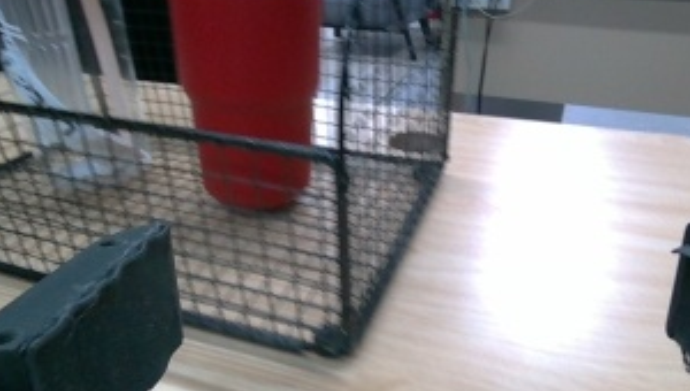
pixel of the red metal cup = x=244, y=79
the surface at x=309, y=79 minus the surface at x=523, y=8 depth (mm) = -1132
